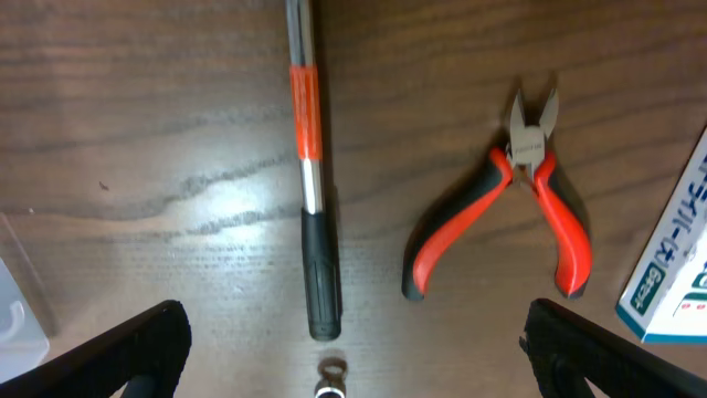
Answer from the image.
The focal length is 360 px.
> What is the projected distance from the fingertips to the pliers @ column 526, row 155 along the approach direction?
around 6.3 centimeters
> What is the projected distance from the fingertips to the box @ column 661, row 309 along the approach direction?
around 5.7 centimeters
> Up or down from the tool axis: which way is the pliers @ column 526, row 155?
up
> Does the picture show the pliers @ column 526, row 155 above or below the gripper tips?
above
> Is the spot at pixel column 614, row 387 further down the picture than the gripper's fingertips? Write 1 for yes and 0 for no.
1
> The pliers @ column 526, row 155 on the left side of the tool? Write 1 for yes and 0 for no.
0
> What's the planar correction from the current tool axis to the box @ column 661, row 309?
right: 14.4 centimeters, down: 4.4 centimeters
